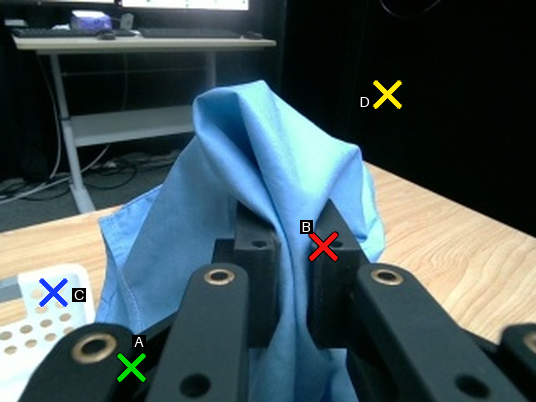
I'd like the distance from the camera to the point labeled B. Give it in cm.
7.8 centimetres
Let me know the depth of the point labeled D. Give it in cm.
136.4 centimetres
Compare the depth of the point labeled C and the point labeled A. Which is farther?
the point labeled C
